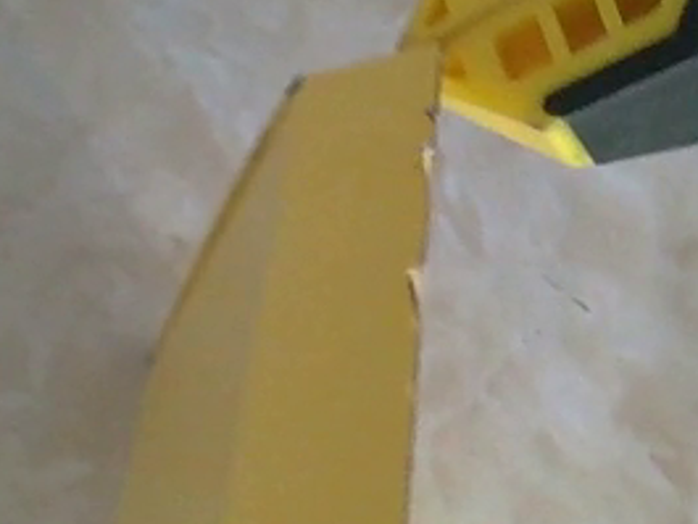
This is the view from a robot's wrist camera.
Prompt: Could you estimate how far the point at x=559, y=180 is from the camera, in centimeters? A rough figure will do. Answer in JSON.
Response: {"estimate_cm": 43}

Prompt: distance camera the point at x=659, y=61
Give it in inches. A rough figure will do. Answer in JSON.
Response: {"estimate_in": 7}

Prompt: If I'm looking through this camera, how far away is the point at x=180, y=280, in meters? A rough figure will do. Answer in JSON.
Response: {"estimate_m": 0.33}

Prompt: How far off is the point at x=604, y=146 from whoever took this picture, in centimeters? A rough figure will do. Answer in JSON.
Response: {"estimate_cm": 20}

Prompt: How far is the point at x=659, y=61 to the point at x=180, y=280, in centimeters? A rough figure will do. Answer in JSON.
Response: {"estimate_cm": 19}

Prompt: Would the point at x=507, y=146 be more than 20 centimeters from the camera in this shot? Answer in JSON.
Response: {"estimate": true}

